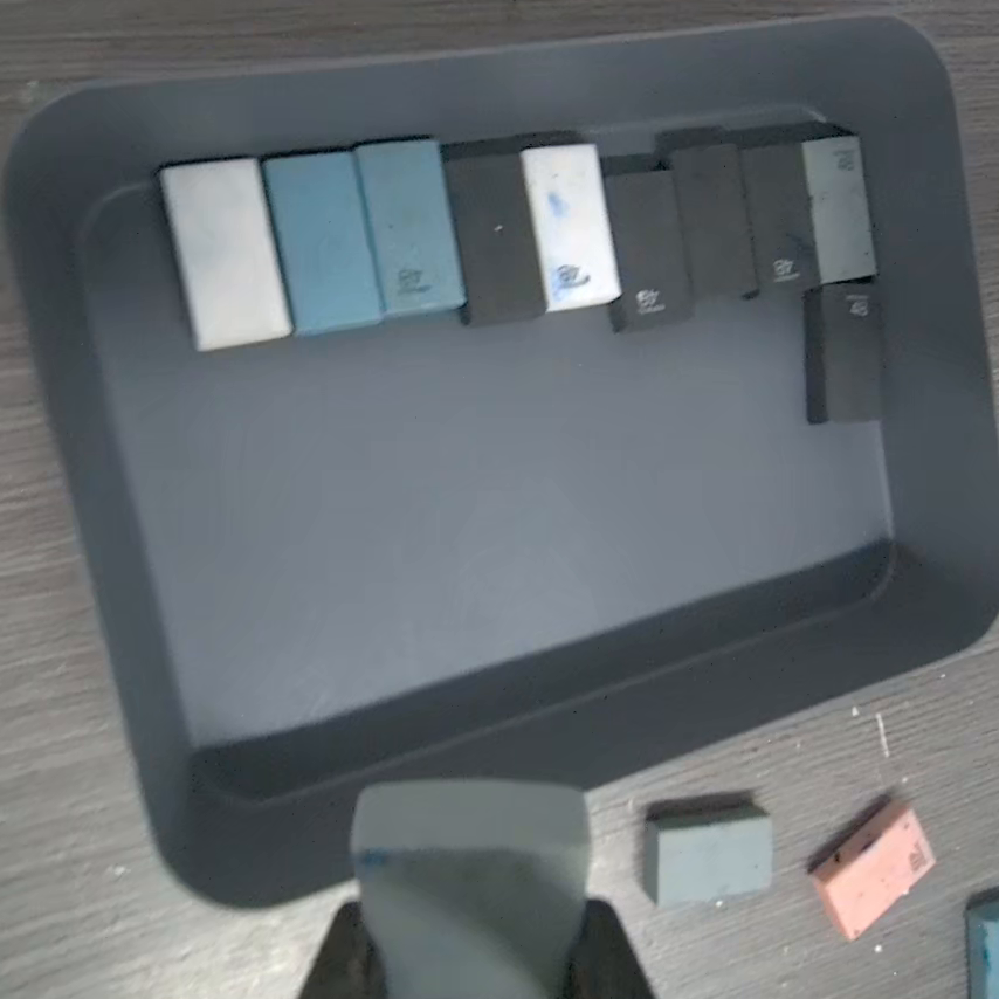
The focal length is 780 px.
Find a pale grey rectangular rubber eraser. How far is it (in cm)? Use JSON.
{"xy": [709, 849], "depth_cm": 26.4}
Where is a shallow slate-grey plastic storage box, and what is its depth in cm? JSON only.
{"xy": [529, 552], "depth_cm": 24.9}
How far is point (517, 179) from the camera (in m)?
0.232
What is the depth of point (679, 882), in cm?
26.2
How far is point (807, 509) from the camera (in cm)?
27.9
